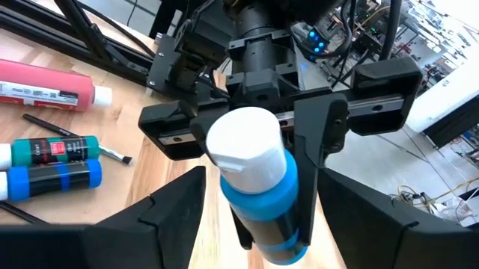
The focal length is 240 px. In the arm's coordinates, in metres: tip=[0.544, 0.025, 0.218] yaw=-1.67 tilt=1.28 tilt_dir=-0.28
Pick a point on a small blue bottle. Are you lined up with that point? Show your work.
Small blue bottle: pixel (251, 158)
Going straight down, the gripper lands at: (262, 176)
Gap right in the image: about -0.019 m
Gap up in the image: about -0.015 m, ignoring height (the point only appears above the landing spot because of the viewpoint)
Image right, in the arm's axes = (cos(yaw), sin(yaw)) = (cos(-1.67), sin(-1.67)) = (-0.099, -0.995)
Image up, in the arm's axes = (-sin(yaw), cos(yaw)) = (0.995, -0.099)
Move = gap right * image right + gap up * image up = -0.019 * (-0.099, -0.995) + (-0.015) * (0.995, -0.099) = (-0.013, 0.020) m
New position = tip + move = (0.544, 0.025) + (-0.013, 0.020) = (0.531, 0.045) m
Length of the move = sqrt((-0.013)^2 + 0.020^2) = 0.024 m
Lined up (within 0.02 m)? 0.024 >= 0.02, so no
